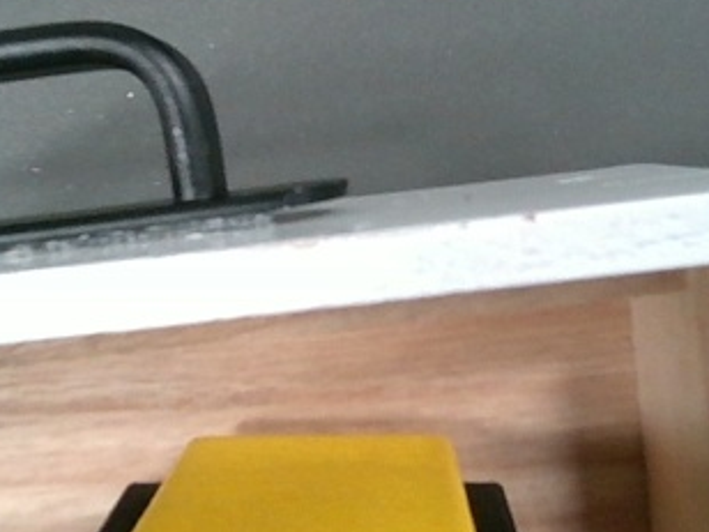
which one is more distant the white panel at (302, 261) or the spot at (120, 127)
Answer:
spot at (120, 127)
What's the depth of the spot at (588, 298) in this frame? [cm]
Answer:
17.0
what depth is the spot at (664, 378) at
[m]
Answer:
0.158
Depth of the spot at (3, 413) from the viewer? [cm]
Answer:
18.0
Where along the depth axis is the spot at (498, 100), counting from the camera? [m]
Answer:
0.282
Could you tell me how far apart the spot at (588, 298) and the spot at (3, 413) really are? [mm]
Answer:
118
